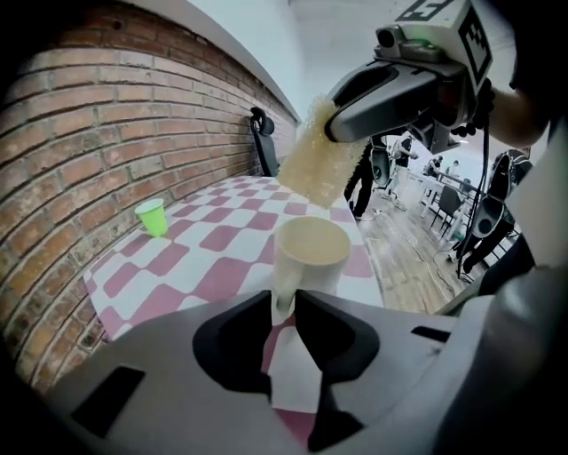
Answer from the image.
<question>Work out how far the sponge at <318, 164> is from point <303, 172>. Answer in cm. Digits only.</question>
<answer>1.6</answer>
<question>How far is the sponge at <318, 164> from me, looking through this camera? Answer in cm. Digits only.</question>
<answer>11.8</answer>
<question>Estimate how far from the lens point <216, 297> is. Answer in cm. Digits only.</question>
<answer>16.6</answer>
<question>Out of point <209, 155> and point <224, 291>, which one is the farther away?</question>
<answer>point <209, 155></answer>
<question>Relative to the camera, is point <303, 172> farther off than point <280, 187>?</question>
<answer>No.</answer>
